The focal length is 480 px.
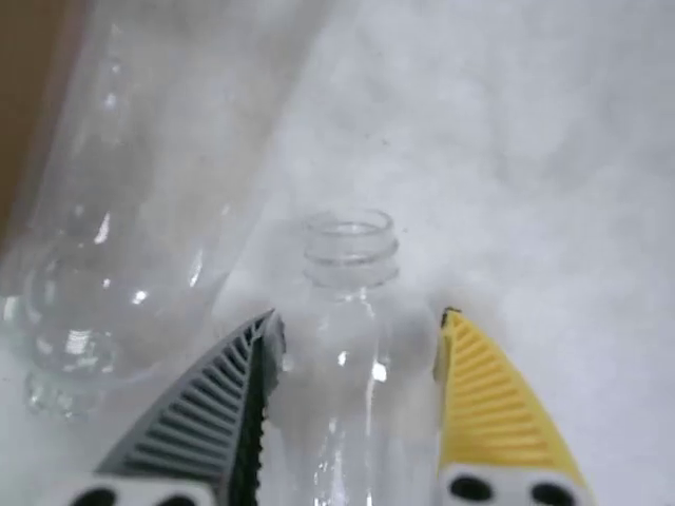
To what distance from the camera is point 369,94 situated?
109 mm

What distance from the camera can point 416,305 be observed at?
0.13 meters

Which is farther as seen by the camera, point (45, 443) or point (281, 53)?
point (45, 443)

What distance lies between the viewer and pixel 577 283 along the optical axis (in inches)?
4.79

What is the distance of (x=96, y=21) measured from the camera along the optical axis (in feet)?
0.35

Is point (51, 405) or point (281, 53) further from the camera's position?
point (51, 405)

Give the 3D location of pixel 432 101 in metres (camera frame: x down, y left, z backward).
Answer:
(-0.035, -0.022, -0.109)

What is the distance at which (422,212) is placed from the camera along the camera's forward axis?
118 mm

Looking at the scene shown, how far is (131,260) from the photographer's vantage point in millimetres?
125

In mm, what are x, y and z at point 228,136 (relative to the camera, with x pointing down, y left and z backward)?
(-28, 26, -113)

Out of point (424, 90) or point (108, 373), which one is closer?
point (424, 90)

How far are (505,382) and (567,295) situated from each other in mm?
35

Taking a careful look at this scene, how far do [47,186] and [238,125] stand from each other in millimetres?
50

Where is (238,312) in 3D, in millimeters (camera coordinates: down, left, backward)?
(16, 27, -129)

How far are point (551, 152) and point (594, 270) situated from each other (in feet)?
0.11

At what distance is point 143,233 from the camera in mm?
123

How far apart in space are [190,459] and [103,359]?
65 millimetres

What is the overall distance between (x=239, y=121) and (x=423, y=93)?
0.141 feet

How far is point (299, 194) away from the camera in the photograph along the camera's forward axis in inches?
4.62

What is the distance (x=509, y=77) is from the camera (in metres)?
0.11
